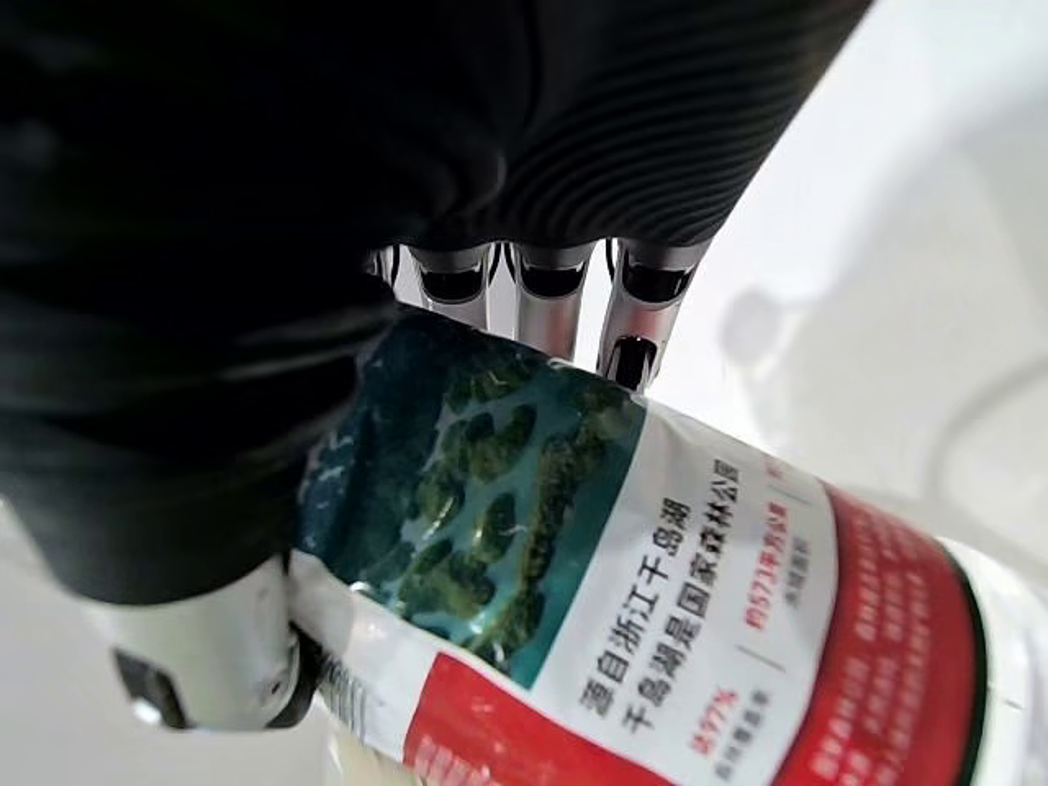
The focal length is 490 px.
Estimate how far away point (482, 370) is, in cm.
8.2
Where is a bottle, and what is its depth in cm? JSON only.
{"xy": [559, 585], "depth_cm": 7.0}
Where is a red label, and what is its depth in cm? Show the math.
Pixel: (889, 713)
Edge pixels: (827, 640), (975, 667)
Apparent size = √((975 - 827)² + (667 - 640)²) = 150 px
True size ≈ 1.9 cm
Depth = focal length · true size / apparent size = 490 · 1.9 / 150 = 6.2 cm
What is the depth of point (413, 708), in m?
0.071
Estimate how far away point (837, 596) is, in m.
0.072
